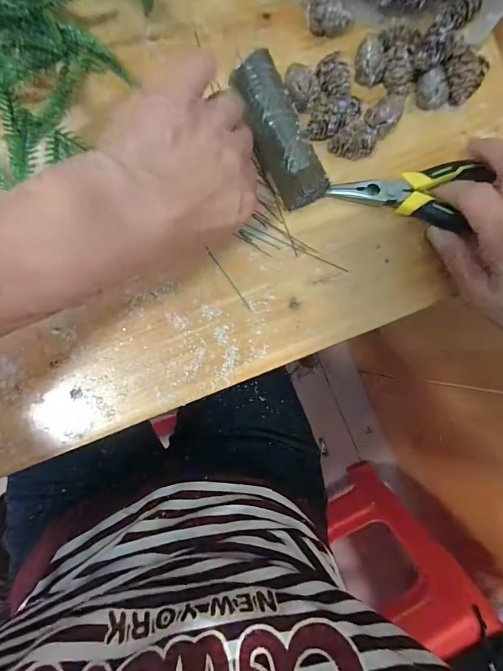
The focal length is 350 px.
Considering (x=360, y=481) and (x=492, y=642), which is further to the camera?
(x=360, y=481)

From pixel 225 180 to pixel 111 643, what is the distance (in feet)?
0.865

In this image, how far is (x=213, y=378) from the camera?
10.34 inches

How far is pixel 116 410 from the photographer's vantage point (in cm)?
25.4

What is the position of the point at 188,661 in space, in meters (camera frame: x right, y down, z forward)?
(-0.034, 0.178, 0.194)

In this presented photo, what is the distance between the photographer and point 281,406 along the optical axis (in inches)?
18.38

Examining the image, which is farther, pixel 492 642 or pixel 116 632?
pixel 492 642

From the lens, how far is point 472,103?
300mm

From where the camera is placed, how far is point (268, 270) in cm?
27.0

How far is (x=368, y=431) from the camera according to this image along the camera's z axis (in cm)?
100.4

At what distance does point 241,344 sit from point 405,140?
216 mm

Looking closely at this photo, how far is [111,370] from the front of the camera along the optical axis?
254 millimetres

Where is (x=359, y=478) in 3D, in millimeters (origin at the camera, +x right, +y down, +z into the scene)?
(299, 398, 985)

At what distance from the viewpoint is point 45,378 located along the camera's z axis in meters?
0.249

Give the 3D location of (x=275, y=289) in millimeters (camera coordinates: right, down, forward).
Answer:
(18, -35, 271)

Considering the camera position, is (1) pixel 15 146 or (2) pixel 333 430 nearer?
(1) pixel 15 146

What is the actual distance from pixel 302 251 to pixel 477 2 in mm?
227

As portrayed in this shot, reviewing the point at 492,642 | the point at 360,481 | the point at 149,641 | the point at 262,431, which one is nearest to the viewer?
the point at 149,641

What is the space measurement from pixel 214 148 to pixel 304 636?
0.284 meters

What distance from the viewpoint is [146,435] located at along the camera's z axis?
405 mm

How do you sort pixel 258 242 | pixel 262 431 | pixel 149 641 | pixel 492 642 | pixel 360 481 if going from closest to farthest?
pixel 149 641 → pixel 258 242 → pixel 262 431 → pixel 492 642 → pixel 360 481

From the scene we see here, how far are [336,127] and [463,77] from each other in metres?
0.100

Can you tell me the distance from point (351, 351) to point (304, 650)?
875 mm
